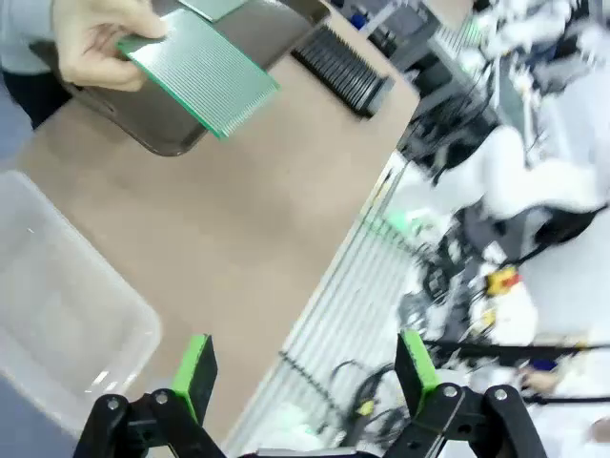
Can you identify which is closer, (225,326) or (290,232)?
(225,326)

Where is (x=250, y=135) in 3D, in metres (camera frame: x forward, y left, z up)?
(0.660, 0.110, 0.193)

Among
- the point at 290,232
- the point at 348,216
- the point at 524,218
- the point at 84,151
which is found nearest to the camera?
the point at 84,151

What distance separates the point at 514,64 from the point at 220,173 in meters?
2.602

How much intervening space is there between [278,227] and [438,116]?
2.056 meters

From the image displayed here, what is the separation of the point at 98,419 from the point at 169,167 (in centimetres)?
53.6

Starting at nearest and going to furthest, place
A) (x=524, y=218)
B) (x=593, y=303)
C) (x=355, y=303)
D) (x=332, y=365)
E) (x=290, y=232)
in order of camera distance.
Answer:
(x=290, y=232) → (x=332, y=365) → (x=355, y=303) → (x=593, y=303) → (x=524, y=218)

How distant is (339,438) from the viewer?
708mm

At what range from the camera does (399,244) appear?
1016 mm

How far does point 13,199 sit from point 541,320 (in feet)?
8.853

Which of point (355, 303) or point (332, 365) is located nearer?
point (332, 365)

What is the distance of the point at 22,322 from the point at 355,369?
755mm

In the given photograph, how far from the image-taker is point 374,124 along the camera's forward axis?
2.830 feet

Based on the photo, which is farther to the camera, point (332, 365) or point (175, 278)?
point (332, 365)

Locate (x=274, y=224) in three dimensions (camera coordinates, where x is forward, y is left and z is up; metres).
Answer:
(0.649, 0.060, 0.016)

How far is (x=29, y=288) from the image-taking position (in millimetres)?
397

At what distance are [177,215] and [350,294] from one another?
50.4 cm

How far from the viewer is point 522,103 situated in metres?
1.919

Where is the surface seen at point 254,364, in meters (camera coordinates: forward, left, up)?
(0.571, 0.089, -0.230)

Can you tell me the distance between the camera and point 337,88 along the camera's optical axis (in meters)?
0.792

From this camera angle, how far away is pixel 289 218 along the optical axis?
66.9 cm

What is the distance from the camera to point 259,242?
626 millimetres

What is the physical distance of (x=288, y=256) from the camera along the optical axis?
65.2 cm
